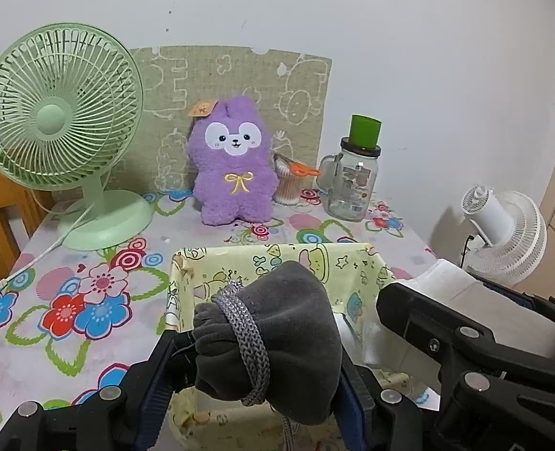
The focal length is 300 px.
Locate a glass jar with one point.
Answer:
(354, 179)

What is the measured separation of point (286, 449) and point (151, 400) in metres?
0.179

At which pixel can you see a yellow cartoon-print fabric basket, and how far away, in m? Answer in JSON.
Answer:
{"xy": [186, 271], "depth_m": 0.244}

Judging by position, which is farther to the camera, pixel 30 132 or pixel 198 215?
pixel 198 215

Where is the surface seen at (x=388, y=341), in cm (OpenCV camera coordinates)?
(5.0, 4.9, 11.5)

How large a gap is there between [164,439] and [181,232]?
0.315 meters

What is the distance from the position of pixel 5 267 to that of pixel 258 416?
2.401 feet

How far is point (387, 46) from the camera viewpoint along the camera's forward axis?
509 millimetres

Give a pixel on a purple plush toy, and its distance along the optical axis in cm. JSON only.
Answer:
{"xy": [234, 165], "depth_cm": 44.9}

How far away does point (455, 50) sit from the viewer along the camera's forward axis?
0.532 meters

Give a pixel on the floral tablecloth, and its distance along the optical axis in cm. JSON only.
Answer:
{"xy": [76, 309], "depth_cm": 28.1}

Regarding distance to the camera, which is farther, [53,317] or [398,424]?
[53,317]

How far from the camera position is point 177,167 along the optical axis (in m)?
0.545

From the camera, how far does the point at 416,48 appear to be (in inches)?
20.46

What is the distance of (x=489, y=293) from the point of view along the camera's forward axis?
0.111m

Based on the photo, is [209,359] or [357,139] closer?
[209,359]

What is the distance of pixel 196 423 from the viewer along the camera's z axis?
123mm

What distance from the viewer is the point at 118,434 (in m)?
0.051

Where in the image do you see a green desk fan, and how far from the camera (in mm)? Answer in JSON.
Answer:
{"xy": [62, 117], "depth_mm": 243}

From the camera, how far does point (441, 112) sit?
620 millimetres

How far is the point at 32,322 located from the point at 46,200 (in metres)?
0.323

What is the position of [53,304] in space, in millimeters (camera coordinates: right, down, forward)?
(-277, 91, 279)

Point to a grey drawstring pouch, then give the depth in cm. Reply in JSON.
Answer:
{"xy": [273, 337], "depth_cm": 8.6}
